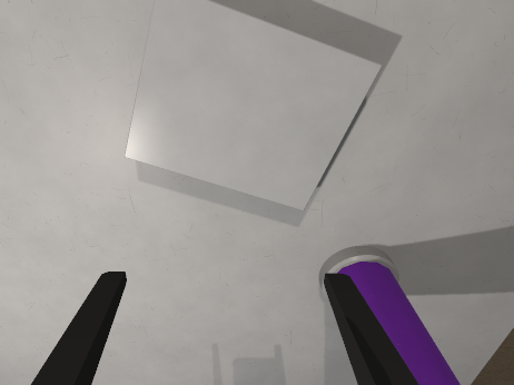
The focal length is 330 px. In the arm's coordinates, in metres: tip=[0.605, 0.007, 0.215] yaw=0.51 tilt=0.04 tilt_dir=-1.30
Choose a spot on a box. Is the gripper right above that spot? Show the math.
Box: at (243, 100)
Going straight down, the gripper lands at: (227, 107)
Offset right in the image ≈ 0.012 m
Offset up in the image ≈ 0.006 m
Image right, in the arm's axes = (cos(yaw), sin(yaw)) = (cos(0.51), sin(0.51)) = (0.873, 0.488)
Image up, in the arm's axes = (-sin(yaw), cos(yaw)) = (-0.488, 0.873)
Move = offset right × image right + offset up × image up = 0.012 × (0.873, 0.488) + 0.006 × (-0.488, 0.873) = (0.008, 0.011) m
Goal = tip + move = (0.605, 0.007) + (0.008, 0.011) = (0.613, 0.018) m
Length of the move = √(0.008² + 0.011²) = 0.014 m
Lined up (within 0.02 m)? 0.014 < 0.02, so yes
